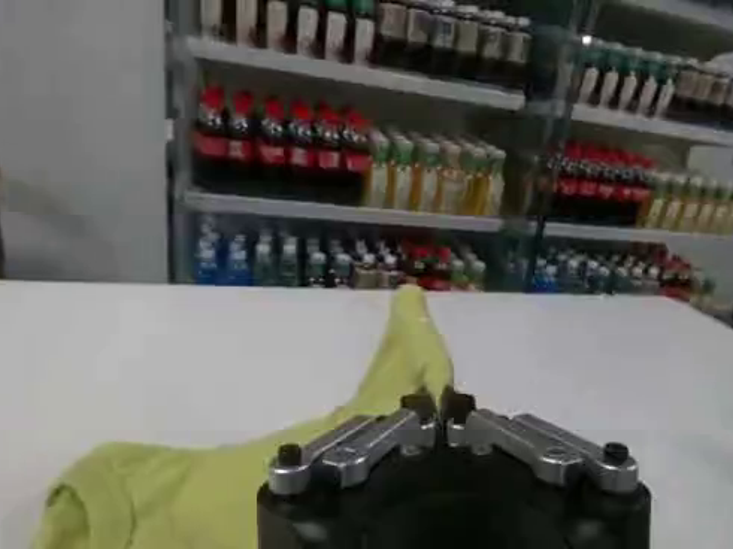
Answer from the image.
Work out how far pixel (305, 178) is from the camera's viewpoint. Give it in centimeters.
133.7 cm

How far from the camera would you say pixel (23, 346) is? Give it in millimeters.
452 mm

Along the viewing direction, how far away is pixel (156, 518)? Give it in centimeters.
28.9 cm

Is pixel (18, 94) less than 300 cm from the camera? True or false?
true

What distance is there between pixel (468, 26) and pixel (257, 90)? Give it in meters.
0.646 m

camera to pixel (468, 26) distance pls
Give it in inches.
50.6 in

